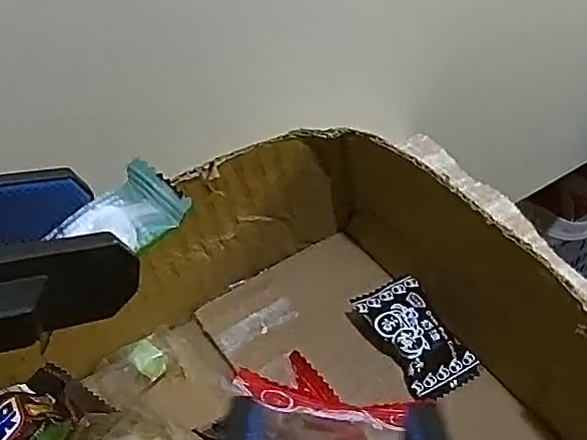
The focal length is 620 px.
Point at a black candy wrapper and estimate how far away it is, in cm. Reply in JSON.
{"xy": [416, 337], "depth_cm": 22.7}
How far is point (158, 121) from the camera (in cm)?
25.6
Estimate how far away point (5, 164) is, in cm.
22.4
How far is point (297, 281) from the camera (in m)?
0.261
